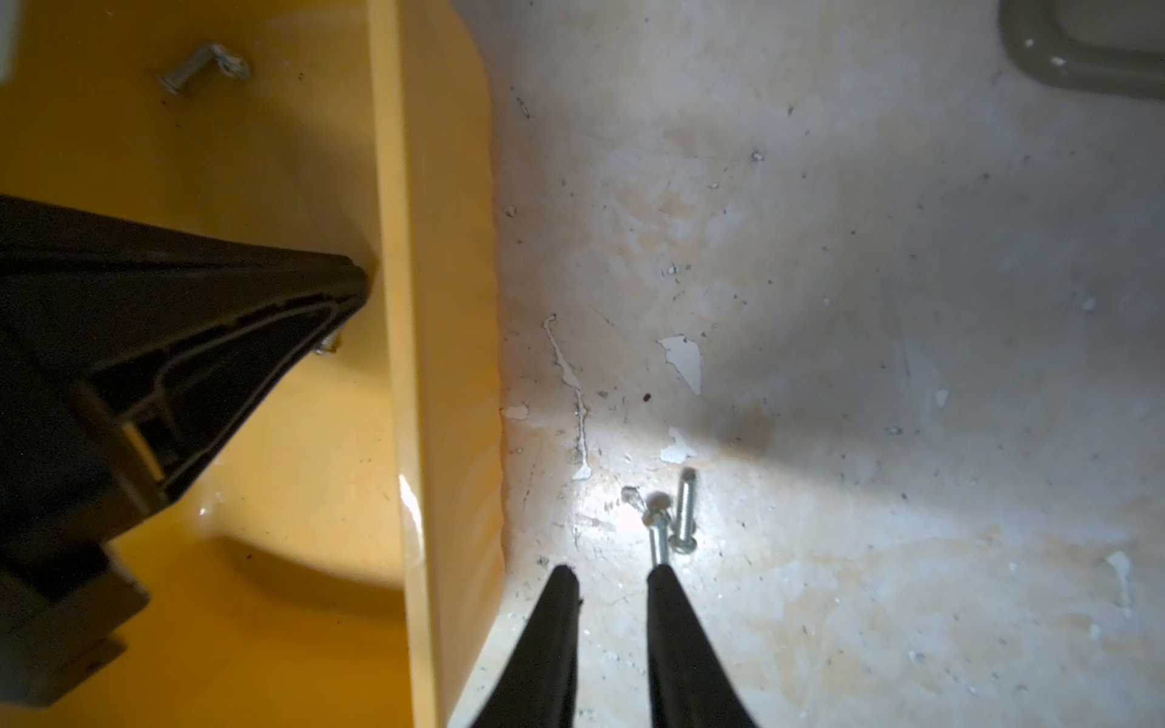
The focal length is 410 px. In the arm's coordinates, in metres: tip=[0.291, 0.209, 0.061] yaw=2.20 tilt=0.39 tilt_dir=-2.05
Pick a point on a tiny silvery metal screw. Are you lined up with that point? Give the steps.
Tiny silvery metal screw: pixel (681, 539)
Going straight down, the gripper lands at: (628, 495)
Offset right in the image ≈ 0.019 m
Offset up in the image ≈ -0.014 m
Image right, in the arm's axes = (cos(yaw), sin(yaw)) = (cos(2.20), sin(2.20)) = (-0.589, 0.808)
Image up, in the arm's axes = (-sin(yaw), cos(yaw)) = (-0.808, -0.589)
Move = offset right × image right + offset up × image up = 0.019 × (-0.589, 0.808) + (-0.014) × (-0.808, -0.589) = (0.000, 0.024) m
New position = tip + move = (0.291, 0.209) + (0.000, 0.024) = (0.291, 0.233) m
Distance to move = √(0.000² + 0.024²) = 0.024 m
Lined up (within 0.02 m)? 0.024 ≥ 0.02, so no
